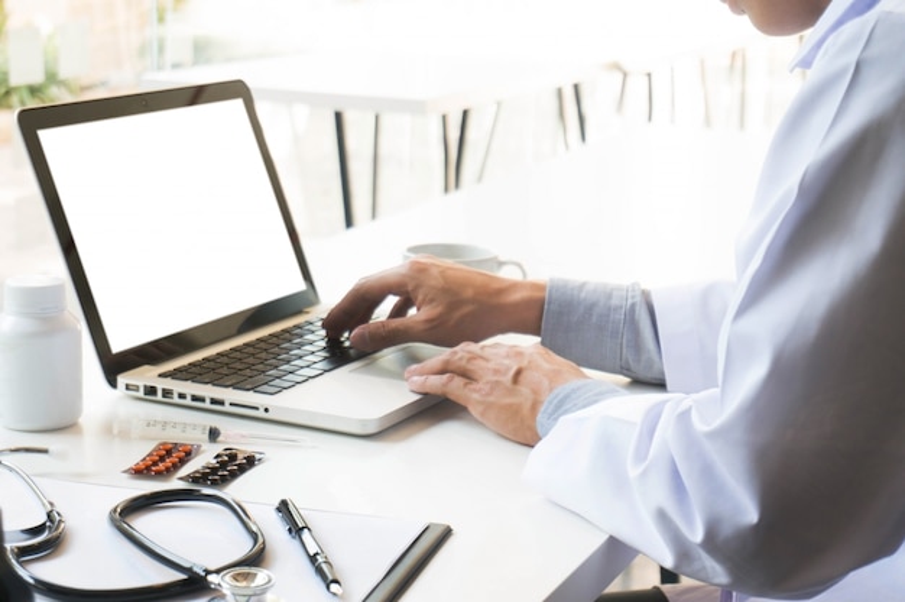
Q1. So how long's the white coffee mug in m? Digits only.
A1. 0.11

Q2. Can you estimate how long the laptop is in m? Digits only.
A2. 0.36

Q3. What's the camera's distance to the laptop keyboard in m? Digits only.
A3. 1.51

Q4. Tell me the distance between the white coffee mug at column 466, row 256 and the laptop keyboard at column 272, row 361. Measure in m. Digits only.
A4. 0.28

